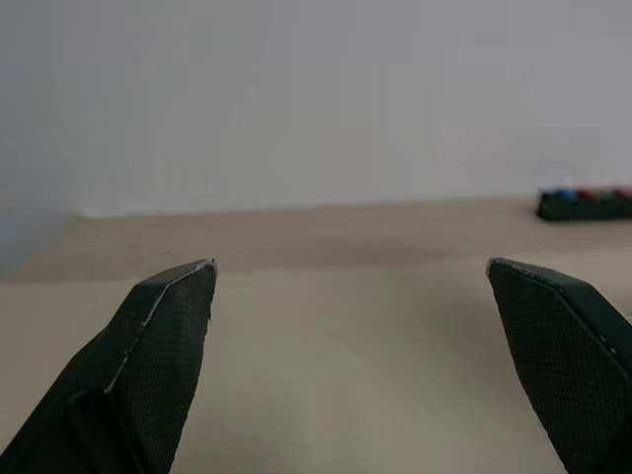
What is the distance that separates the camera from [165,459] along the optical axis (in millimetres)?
69

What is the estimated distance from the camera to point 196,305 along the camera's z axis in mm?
88

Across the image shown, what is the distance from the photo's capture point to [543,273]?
8.2 cm

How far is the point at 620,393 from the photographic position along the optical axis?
0.191 ft

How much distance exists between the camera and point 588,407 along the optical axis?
2.55 inches

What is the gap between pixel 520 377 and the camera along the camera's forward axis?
3.41 inches

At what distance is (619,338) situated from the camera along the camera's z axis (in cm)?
6.2

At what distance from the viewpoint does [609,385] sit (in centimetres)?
6.0

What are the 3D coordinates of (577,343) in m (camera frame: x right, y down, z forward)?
(0.046, 0.018, 0.067)

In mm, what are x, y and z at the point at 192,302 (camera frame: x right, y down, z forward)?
(-27, 14, 86)

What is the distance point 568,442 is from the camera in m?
0.070

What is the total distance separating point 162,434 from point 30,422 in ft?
0.068

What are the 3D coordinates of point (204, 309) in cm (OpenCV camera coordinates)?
(-2.7, 1.7, 9.4)
